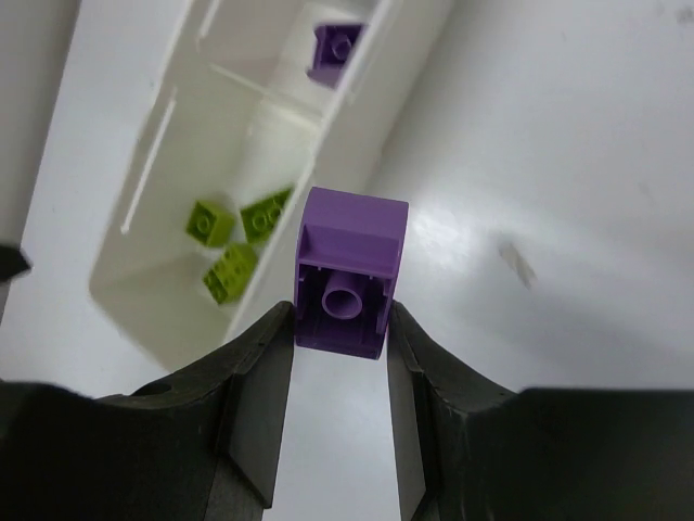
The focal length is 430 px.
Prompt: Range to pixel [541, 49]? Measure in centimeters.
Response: 27.2

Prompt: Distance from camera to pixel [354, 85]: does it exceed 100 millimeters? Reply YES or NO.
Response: YES

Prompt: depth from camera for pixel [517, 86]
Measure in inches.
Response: 10.9

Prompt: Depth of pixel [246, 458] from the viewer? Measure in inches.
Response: 3.3

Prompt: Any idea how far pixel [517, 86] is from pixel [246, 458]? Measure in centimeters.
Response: 27.8

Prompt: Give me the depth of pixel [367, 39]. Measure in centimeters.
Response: 22.5

